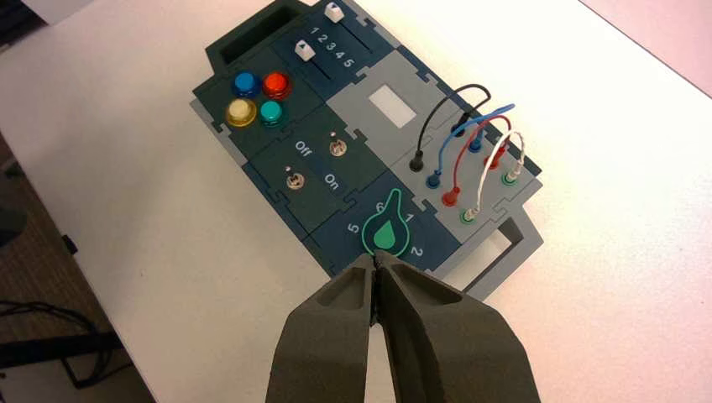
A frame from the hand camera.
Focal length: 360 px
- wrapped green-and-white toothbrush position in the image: can't see any wrapped green-and-white toothbrush
- the green knob at 386,232 depth estimate: 12.2in
